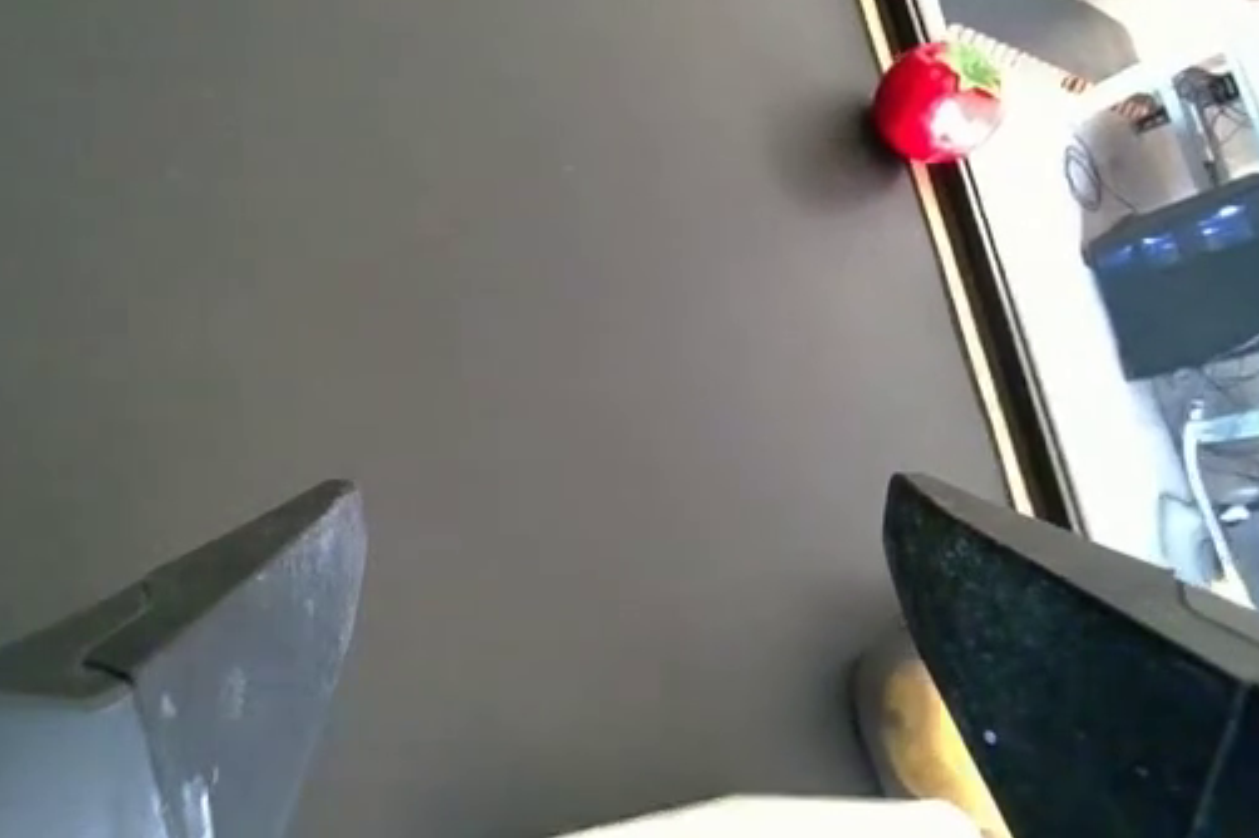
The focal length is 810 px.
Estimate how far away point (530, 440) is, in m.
0.310
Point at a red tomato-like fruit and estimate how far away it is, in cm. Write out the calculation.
Pixel: (936, 99)
Endpoints: (937, 43), (937, 161)
Size in pixels = 161 − 43 = 118 px
Real size ≈ 6.5 cm
Distance = focal length × real size ÷ size in pixels = 810 × 6.5 ÷ 118 = 44.6 cm
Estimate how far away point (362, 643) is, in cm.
25.7
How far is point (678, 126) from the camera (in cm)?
40.4
